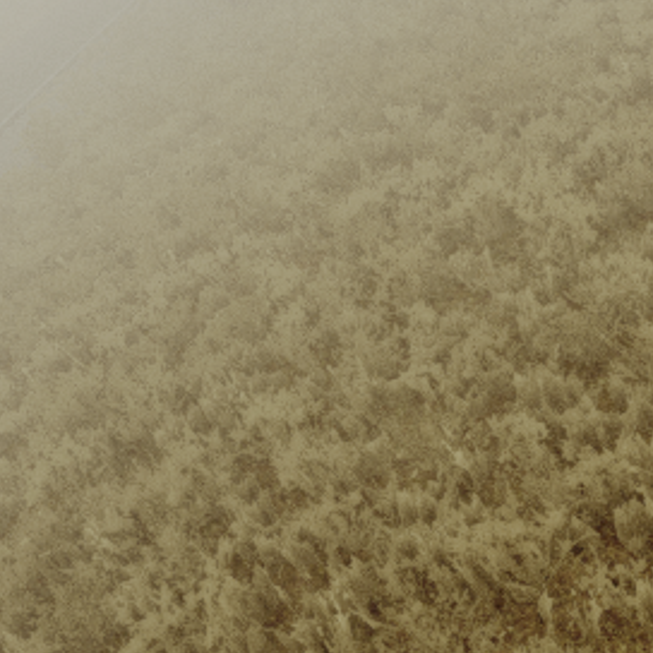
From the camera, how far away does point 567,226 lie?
20.2ft

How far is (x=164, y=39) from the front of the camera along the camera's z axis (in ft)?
54.3

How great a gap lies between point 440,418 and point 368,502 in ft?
2.53

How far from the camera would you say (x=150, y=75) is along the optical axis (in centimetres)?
1508

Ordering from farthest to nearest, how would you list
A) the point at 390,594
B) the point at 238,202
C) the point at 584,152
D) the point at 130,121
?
the point at 130,121 > the point at 238,202 > the point at 584,152 > the point at 390,594

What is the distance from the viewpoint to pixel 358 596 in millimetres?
5056

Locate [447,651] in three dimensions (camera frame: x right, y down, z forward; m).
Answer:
(0.61, 1.64, 4.40)

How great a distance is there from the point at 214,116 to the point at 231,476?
8.00m

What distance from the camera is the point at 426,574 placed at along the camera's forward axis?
510 cm

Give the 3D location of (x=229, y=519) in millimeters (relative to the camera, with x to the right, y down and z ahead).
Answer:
(-760, 1404, 6097)

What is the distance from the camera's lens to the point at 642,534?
469 cm

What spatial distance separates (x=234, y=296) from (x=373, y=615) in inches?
141

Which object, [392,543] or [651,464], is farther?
[392,543]

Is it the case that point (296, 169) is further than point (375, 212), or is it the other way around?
point (296, 169)

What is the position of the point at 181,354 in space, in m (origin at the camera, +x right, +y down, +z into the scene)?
(-1.48, 0.23, 7.79)

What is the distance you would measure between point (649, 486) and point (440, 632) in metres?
1.44

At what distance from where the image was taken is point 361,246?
6947mm

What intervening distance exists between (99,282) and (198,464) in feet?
13.8

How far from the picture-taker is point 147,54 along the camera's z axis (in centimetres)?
1692

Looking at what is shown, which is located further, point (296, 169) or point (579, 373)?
point (296, 169)

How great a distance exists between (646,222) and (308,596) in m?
4.03

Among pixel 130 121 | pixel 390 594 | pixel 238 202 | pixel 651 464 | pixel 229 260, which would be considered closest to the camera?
pixel 651 464

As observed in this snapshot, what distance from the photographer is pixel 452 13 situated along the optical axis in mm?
11492
